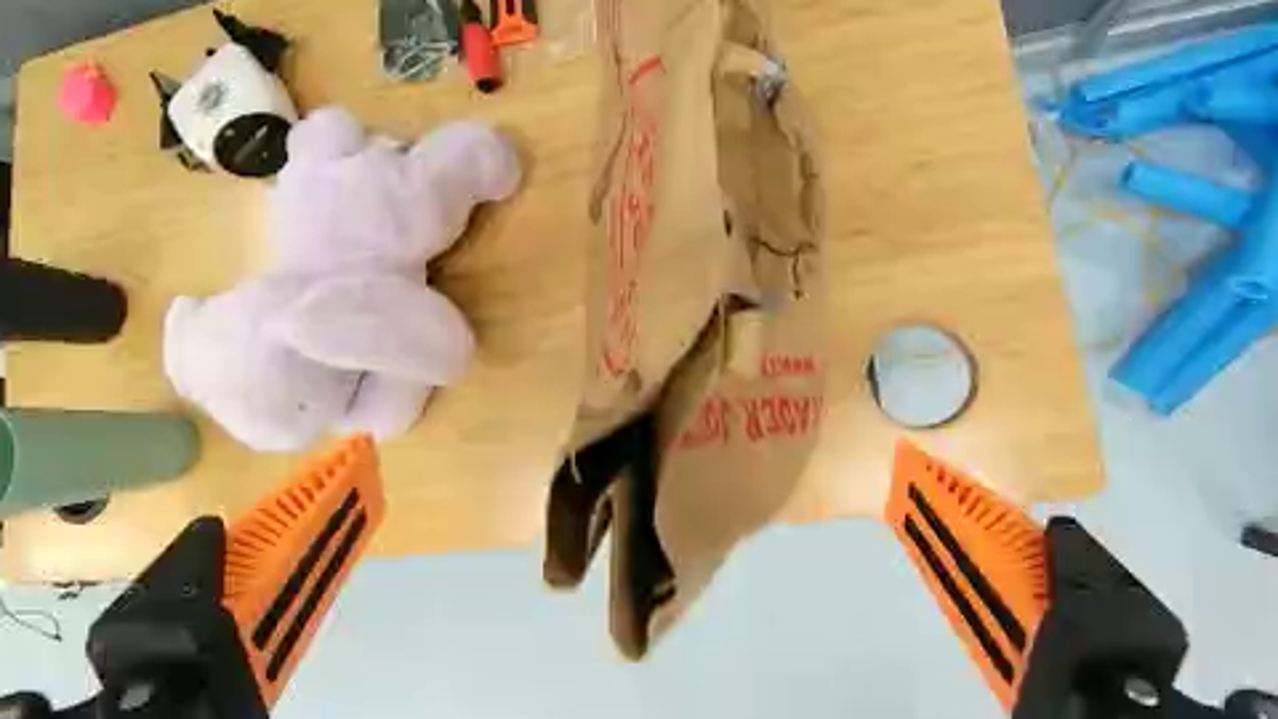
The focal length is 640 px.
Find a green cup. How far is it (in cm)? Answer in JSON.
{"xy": [67, 459], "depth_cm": 50.5}
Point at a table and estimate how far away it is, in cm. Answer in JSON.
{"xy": [949, 59], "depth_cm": 52.1}
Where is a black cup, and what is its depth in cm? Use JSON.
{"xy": [1, 291], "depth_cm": 54.7}
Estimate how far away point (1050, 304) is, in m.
0.483
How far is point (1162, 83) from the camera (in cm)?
103.4
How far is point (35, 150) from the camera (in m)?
0.726
